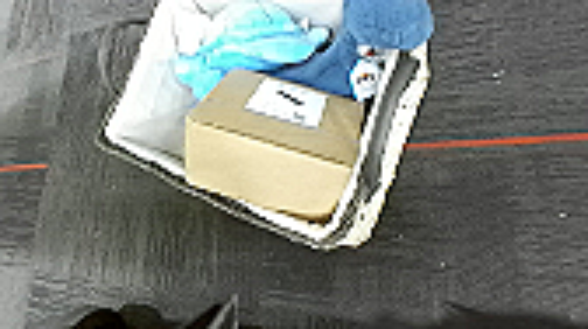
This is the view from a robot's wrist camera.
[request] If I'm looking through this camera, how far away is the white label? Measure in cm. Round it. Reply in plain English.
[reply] Depth: 34 cm.
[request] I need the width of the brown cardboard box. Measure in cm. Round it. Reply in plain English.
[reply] Somewhere near 16 cm.
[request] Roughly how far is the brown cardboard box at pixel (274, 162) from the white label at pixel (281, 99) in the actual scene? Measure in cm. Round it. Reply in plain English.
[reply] About 9 cm apart.
